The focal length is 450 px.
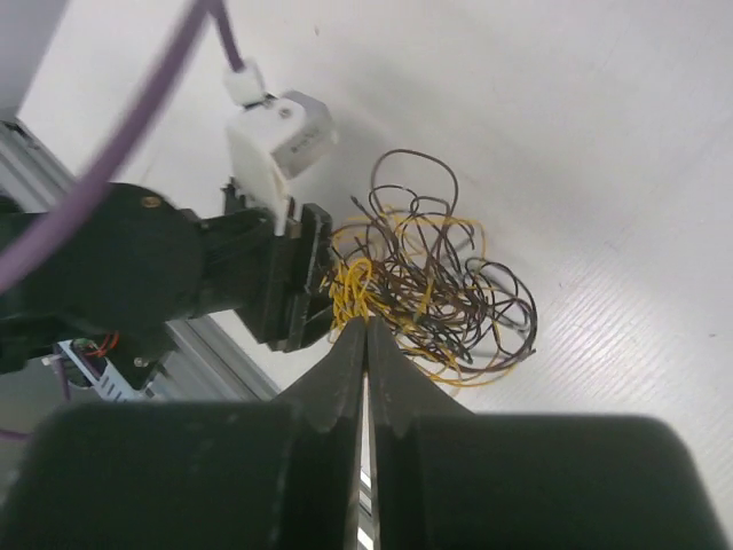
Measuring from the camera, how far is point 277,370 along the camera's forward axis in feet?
1.364

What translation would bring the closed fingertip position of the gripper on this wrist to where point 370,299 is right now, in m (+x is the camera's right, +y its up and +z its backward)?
(0.002, -0.004, -0.209)

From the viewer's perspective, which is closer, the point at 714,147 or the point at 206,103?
the point at 714,147

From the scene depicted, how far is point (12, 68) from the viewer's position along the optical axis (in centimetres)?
55.0

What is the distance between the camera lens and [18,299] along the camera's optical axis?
15.4 cm

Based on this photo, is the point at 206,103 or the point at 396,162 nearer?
the point at 396,162

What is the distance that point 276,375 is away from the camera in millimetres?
416

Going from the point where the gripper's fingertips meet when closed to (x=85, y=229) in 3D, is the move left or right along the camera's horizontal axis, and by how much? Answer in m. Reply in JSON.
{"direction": "left", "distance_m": 0.101}

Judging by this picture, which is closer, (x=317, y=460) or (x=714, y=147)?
(x=317, y=460)

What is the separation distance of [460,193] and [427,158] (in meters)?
0.040

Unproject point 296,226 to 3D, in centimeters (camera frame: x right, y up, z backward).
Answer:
(-4.3, 2.7, -26.1)

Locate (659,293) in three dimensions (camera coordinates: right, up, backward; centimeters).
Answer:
(20.8, -1.6, -31.9)

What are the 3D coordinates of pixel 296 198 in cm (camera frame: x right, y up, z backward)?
(-6.7, 6.7, -40.5)

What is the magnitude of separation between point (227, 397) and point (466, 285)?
255mm

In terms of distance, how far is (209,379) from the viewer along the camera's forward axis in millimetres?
440

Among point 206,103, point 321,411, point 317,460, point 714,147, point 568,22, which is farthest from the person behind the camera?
point 206,103

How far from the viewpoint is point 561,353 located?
339mm

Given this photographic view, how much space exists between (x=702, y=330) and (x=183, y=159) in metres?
0.470

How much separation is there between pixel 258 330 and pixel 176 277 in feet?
0.340

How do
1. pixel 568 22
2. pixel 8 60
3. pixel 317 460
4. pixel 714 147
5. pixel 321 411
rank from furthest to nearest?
pixel 8 60, pixel 568 22, pixel 714 147, pixel 321 411, pixel 317 460

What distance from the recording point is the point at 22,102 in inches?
22.45

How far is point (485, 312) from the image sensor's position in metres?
0.354

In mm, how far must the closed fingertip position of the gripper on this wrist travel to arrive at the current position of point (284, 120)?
139

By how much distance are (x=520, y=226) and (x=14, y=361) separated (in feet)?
1.058

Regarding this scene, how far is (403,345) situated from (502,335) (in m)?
0.079

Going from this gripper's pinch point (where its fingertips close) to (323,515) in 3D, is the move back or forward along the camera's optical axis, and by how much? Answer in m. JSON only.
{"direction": "back", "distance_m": 0.093}

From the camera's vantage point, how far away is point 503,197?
35.1cm
